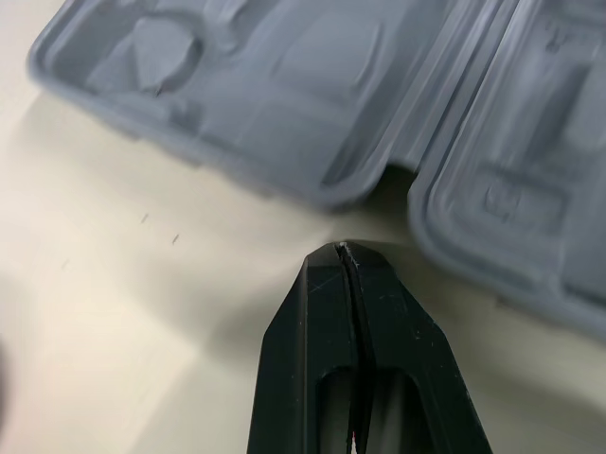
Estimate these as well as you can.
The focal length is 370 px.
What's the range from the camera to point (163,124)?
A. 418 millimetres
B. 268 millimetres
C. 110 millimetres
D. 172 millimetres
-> C
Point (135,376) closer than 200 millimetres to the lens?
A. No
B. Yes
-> B
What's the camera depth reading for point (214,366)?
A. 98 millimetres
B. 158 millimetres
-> A
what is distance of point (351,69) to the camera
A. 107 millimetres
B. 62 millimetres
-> A
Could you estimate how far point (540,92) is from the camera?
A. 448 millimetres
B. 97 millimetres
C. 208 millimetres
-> B
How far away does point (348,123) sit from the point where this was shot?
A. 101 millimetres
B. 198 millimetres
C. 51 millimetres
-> A
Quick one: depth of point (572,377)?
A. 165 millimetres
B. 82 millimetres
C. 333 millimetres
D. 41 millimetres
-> B
